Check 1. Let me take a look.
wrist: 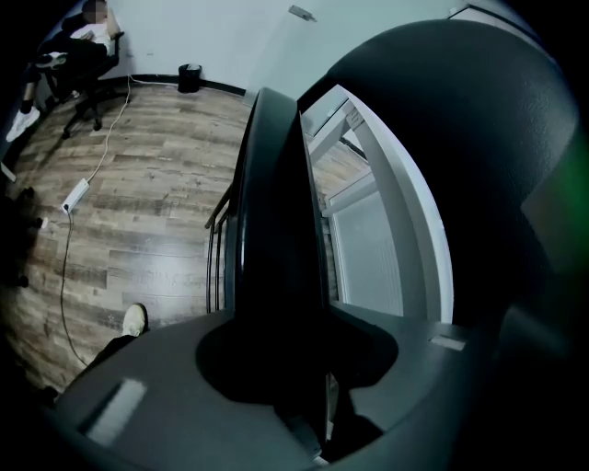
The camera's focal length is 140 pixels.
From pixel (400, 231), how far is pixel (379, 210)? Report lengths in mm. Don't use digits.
Six hundred eighty-nine millimetres
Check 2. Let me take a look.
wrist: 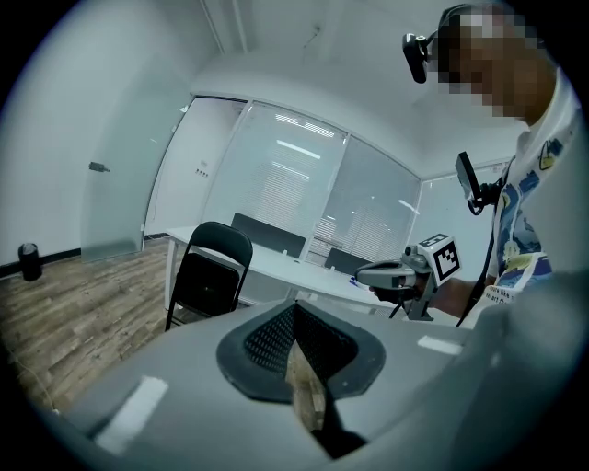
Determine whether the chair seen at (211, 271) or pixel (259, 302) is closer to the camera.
The chair seen at (211, 271)
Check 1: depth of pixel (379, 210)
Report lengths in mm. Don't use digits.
Seven hundred eighty-two millimetres
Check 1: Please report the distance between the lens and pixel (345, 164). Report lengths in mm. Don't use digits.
One thousand six hundred seventy-five millimetres
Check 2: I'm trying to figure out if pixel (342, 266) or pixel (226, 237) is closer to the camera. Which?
Pixel (226, 237)
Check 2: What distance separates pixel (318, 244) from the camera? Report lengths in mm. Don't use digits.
One thousand five hundred eight millimetres
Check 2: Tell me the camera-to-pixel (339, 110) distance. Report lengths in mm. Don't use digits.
One thousand three hundred ninety-four millimetres
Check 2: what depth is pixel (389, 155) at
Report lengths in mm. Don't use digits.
One thousand four hundred sixty-two millimetres
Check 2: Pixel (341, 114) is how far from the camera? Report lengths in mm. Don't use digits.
One thousand four hundred one millimetres
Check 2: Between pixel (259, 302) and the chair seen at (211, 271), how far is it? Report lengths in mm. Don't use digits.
Nine hundred fifty-one millimetres
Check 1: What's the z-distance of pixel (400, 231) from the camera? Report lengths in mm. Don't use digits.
Two hundred nine millimetres
